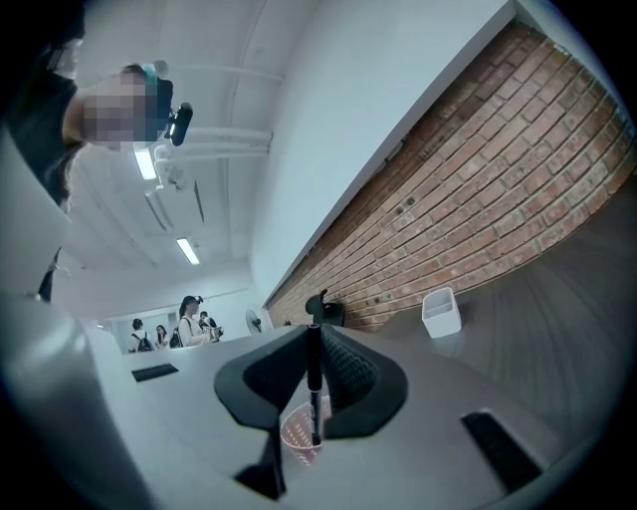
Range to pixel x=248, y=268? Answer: about 4.563 m
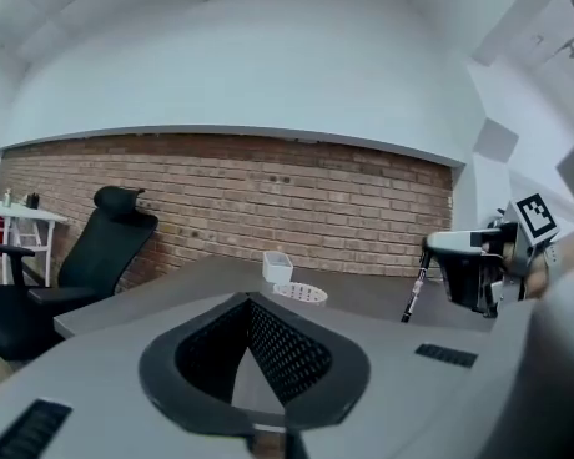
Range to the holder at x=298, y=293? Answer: about 0.355 m
